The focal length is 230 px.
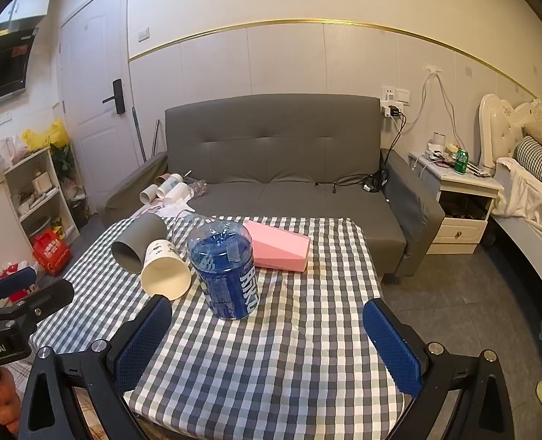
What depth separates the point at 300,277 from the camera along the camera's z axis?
0.325m

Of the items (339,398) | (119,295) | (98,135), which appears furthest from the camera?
(98,135)

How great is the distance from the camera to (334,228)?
1.380 ft

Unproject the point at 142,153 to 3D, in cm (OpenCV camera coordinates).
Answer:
(-79.7, -42.4, 123.8)

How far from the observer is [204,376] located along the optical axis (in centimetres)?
19.9

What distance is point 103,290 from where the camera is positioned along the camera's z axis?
304mm

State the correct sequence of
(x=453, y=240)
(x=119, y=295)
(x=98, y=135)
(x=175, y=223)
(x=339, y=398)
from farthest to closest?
1. (x=98, y=135)
2. (x=453, y=240)
3. (x=175, y=223)
4. (x=119, y=295)
5. (x=339, y=398)

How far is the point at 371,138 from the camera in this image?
1.007m

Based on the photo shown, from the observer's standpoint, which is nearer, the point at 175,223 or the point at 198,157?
the point at 175,223

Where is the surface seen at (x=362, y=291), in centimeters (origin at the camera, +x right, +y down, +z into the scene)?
(12.7, 9.8, 29.2)

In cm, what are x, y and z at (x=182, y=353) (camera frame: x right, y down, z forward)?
(-10.5, 15.5, 22.3)

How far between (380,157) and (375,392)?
109.4 cm

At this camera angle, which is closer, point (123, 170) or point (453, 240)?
point (453, 240)

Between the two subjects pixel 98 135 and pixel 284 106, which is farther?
pixel 98 135

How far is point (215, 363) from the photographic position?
0.701 feet

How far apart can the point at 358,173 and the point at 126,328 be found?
1.153 m

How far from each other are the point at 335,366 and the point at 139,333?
21.4cm

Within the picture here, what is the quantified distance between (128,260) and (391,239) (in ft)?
2.551

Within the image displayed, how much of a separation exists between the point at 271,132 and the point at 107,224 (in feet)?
2.954

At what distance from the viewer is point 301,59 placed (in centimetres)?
96.7

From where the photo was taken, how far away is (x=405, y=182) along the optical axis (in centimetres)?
79.4

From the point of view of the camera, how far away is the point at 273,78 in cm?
104.4

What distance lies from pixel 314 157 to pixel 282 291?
90.9cm
